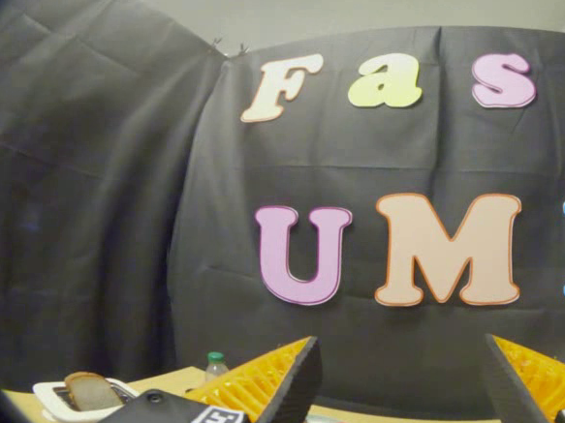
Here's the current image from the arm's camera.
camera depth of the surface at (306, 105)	103.1 centimetres
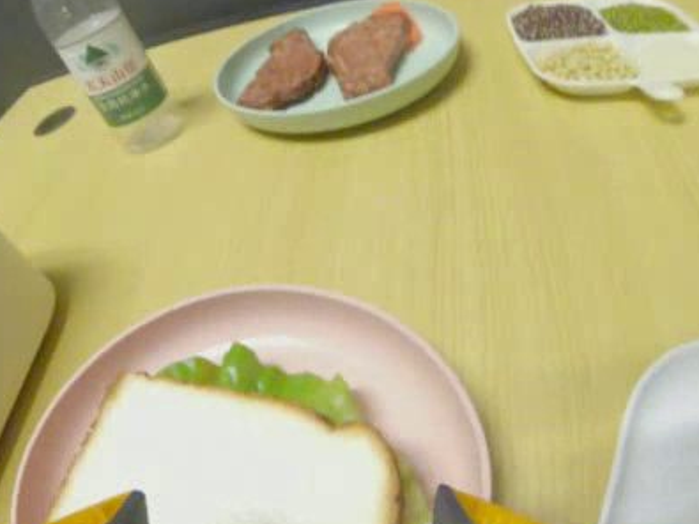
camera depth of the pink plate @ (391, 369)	25.2 centimetres
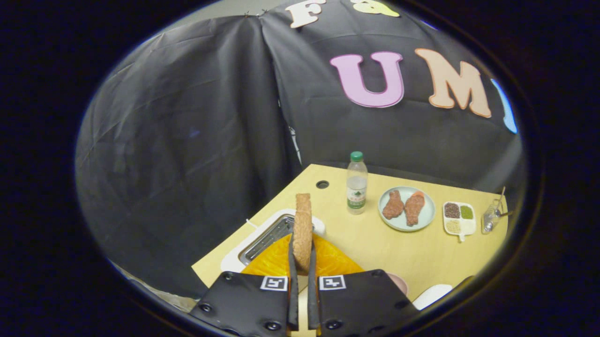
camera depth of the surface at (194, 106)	46.3 centimetres
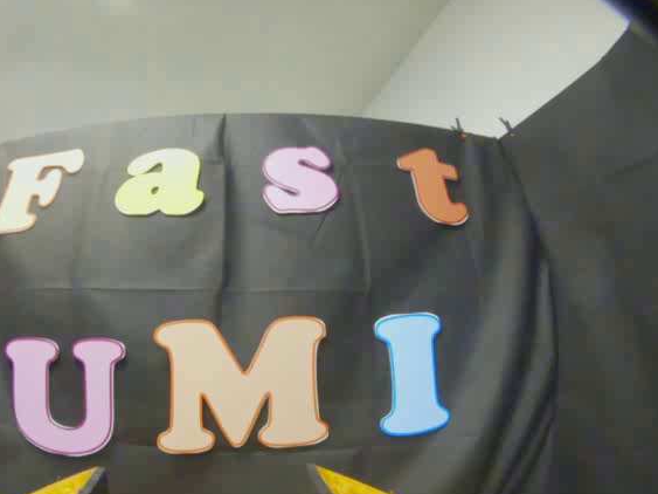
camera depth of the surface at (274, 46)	228.7 centimetres
